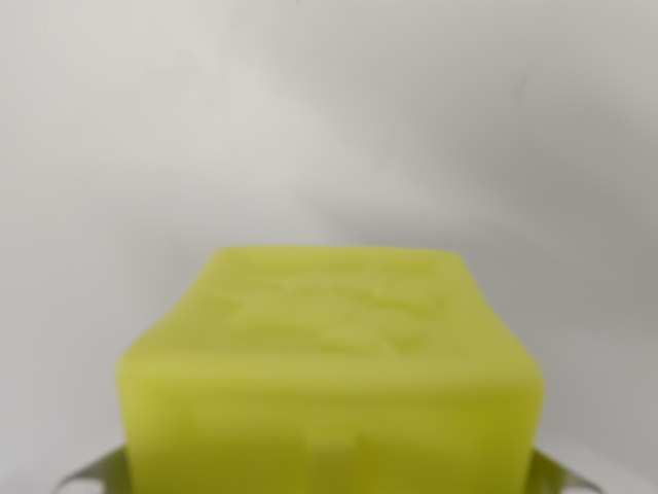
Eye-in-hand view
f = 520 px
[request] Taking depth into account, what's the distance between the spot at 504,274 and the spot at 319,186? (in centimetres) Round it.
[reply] 7
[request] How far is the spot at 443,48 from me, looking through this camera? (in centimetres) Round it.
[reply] 16
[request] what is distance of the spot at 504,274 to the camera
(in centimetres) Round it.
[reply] 18
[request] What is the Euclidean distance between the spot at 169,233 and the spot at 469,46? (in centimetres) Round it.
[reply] 11
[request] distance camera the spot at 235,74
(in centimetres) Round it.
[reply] 16
